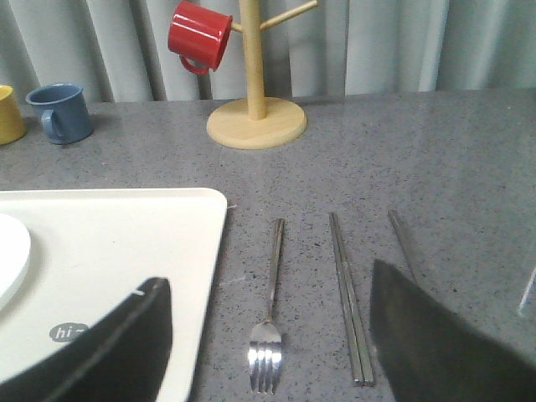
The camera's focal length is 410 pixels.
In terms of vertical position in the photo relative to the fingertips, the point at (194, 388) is further down.
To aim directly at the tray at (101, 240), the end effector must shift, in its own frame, down.
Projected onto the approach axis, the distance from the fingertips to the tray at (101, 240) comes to 282 millimeters.
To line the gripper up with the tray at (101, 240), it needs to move 173 millimeters left.
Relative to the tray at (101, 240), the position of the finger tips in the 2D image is lower.
